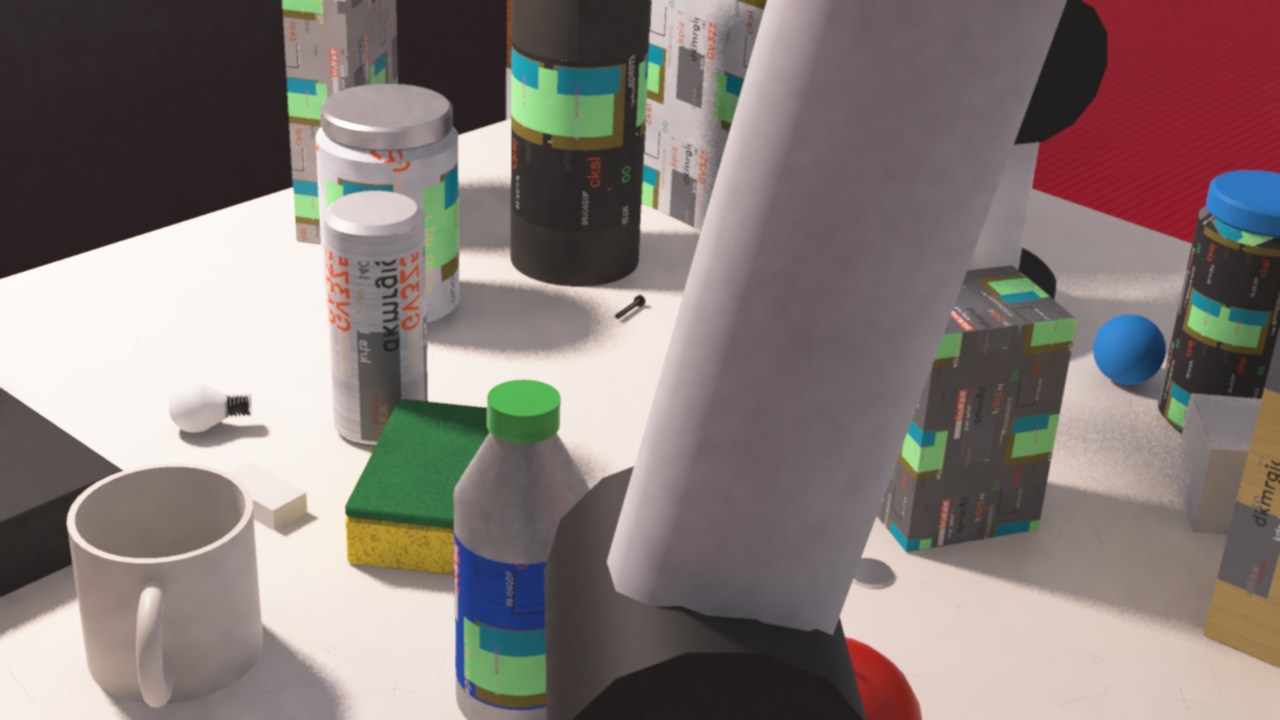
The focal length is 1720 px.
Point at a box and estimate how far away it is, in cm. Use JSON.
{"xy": [984, 417], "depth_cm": 85.7}
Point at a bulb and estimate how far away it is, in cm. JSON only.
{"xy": [205, 406], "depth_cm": 94.2}
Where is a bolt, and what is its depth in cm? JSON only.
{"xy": [635, 303], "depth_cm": 110.8}
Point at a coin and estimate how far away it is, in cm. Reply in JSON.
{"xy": [873, 573], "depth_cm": 86.2}
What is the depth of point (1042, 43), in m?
0.428
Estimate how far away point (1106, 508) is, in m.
0.928
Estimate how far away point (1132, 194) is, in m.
3.278
